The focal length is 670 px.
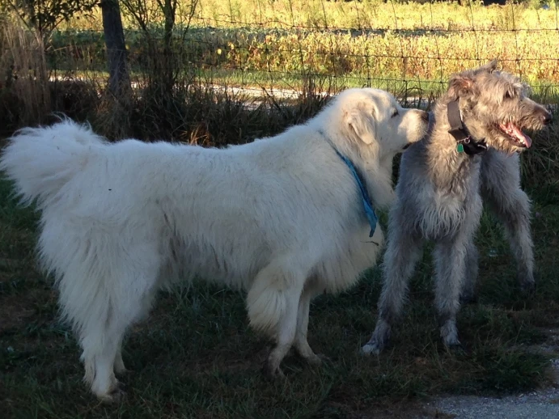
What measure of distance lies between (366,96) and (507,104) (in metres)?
1.09

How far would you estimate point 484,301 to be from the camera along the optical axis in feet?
17.7

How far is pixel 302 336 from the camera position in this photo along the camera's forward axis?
439 centimetres

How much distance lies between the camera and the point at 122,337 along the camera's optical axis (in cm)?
396

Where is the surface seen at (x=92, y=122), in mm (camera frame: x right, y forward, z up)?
(-2370, 8488, 1103)

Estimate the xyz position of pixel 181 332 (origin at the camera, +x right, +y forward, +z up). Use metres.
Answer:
(-0.70, 4.75, -0.88)

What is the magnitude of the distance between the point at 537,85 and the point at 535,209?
10.7 ft

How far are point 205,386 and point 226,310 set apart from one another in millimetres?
1154

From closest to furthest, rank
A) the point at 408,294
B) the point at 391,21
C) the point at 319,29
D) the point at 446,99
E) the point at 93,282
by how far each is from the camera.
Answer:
1. the point at 93,282
2. the point at 446,99
3. the point at 408,294
4. the point at 319,29
5. the point at 391,21

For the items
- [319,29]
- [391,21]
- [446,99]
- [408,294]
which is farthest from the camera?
[391,21]

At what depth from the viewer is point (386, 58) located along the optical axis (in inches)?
415

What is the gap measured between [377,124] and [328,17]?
9019 millimetres

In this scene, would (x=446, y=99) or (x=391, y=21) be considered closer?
(x=446, y=99)

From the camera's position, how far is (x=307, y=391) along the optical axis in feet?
12.7

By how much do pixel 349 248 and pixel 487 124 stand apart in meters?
1.33

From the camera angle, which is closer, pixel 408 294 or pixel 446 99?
pixel 446 99

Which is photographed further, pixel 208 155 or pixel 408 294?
pixel 408 294

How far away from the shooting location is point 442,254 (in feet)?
15.4

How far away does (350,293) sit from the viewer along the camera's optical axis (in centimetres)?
550

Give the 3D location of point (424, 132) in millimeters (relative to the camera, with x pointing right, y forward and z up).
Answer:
(916, 4216, 489)

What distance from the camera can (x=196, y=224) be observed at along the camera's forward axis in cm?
387

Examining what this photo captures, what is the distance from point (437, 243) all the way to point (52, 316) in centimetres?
290

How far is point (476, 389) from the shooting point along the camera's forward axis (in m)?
3.96
